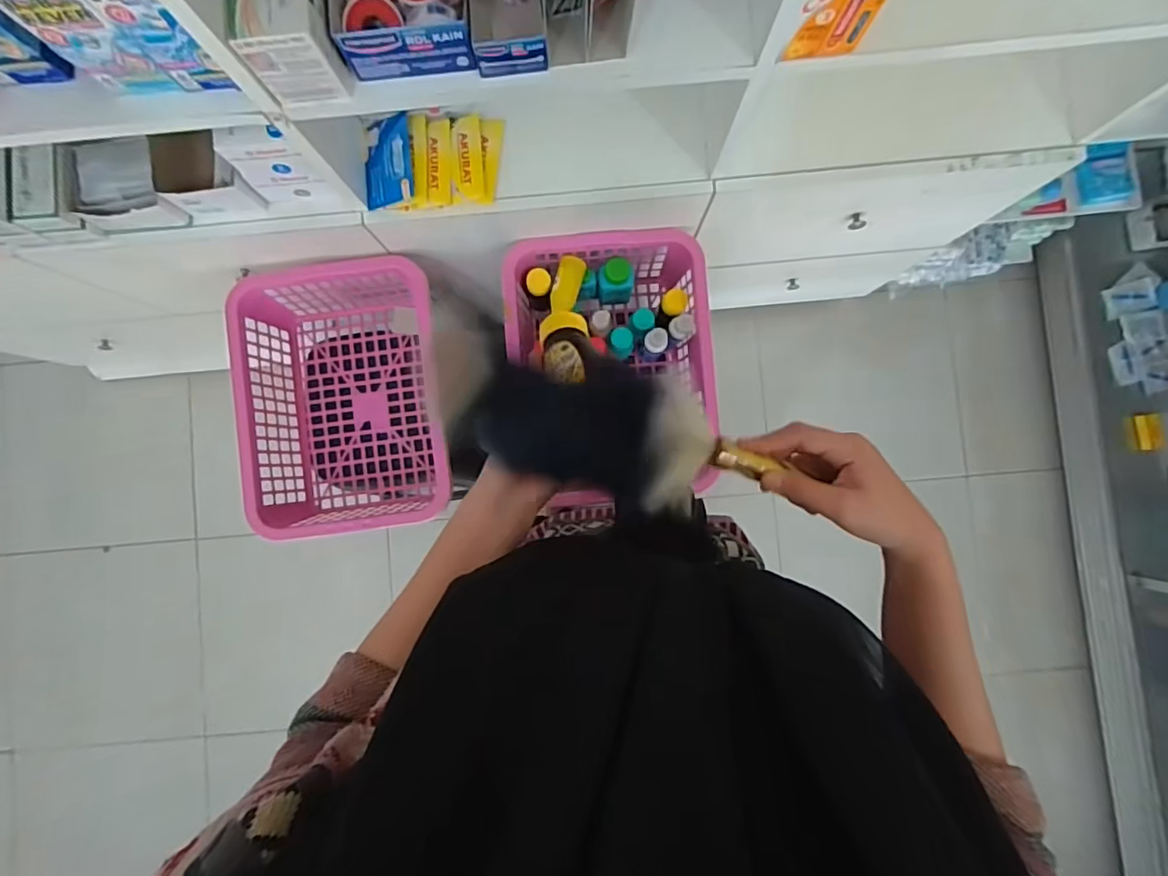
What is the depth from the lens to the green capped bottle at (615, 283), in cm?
93.2
